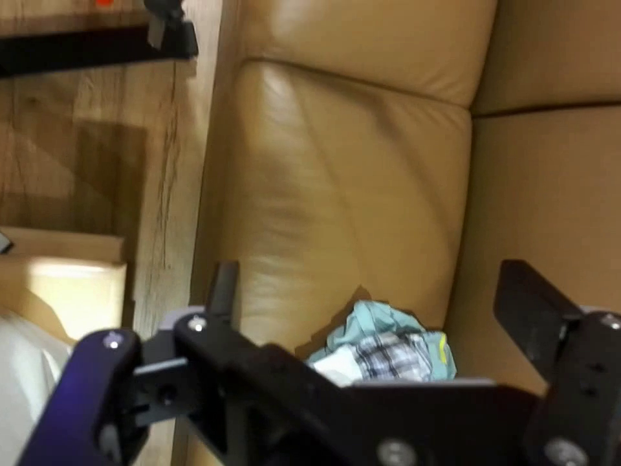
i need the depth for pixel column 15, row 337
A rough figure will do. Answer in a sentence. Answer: Pixel column 15, row 337 sits 25 inches from the camera.
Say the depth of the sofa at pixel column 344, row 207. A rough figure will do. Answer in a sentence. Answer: Along the camera's viewing axis, the sofa at pixel column 344, row 207 is 35 inches out.
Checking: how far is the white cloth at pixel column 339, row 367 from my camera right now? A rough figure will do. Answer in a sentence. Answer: The range from the camera to the white cloth at pixel column 339, row 367 is 33 inches.
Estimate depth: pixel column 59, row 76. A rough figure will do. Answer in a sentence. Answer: The camera is separated from pixel column 59, row 76 by 43 inches.
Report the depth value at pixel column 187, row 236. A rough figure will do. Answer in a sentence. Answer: The estimated depth of pixel column 187, row 236 from the camera is 49 inches.
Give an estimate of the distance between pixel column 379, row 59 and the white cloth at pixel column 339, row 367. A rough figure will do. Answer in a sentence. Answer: The direct distance between pixel column 379, row 59 and the white cloth at pixel column 339, row 367 works out to 22 inches.
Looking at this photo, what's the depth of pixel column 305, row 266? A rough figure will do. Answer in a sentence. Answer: Pixel column 305, row 266 has a depth from the camera of 34 inches.
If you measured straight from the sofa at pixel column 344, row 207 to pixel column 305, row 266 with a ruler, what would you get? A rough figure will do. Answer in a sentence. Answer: The 3D distance between the sofa at pixel column 344, row 207 and pixel column 305, row 266 comes to 5 inches.
